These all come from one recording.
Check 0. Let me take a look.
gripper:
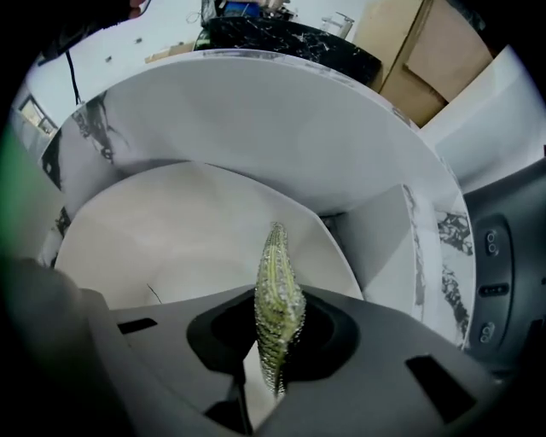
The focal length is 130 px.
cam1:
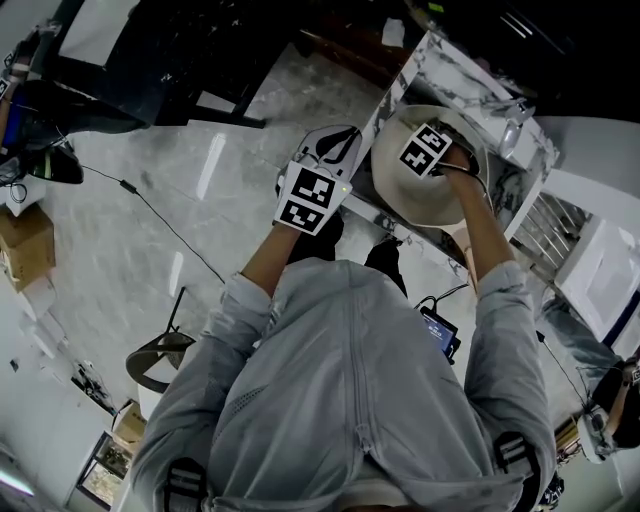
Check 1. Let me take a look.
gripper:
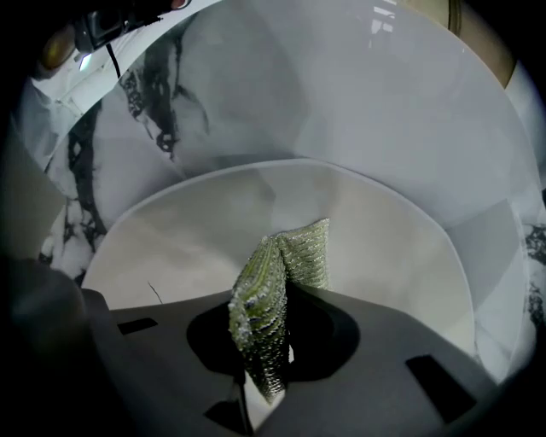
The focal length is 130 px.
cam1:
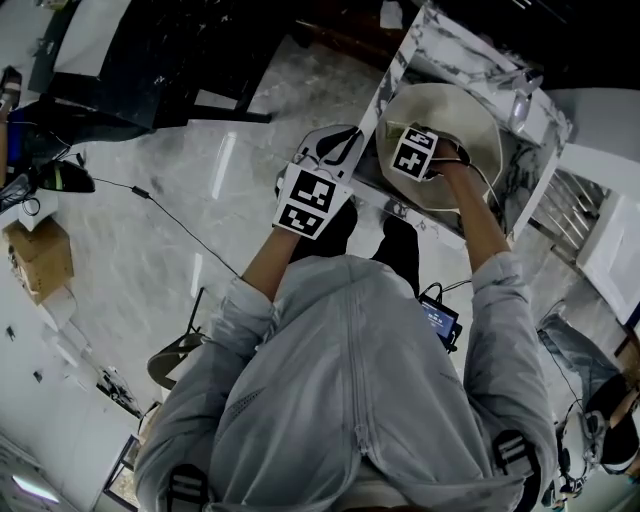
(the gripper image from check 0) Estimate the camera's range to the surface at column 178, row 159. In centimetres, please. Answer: 9.6 cm.
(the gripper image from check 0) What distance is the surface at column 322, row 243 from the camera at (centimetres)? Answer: 12.5 cm.
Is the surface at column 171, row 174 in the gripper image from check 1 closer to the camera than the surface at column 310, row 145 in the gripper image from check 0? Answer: No.
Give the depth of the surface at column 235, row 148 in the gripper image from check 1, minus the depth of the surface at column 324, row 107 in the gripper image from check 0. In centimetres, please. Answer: 2.8 cm.
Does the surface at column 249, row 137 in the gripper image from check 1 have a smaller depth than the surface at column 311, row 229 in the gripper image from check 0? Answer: Yes.
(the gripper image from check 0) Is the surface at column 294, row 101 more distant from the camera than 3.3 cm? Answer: Yes.
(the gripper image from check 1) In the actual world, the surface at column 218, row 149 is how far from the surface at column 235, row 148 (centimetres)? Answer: 1.4 cm.
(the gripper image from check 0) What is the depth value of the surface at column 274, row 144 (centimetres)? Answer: 8.1 cm.
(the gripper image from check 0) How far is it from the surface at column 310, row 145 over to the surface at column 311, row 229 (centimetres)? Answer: 7.8 cm.
